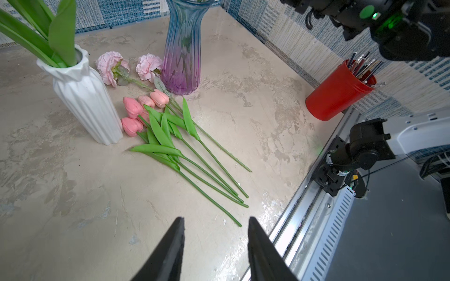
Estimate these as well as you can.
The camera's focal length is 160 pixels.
How far away along the pointing direction is the soft pink rose at (150, 61) from the gripper fingertips?
39.1 centimetres
fingertips to the pink tulip at (132, 125), forward component along the gripper's pointing direction only?
24.4 centimetres
What's the horizontal offset of the pink tulip at (132, 125) from the tool tip in this view?
18.0 centimetres to the left
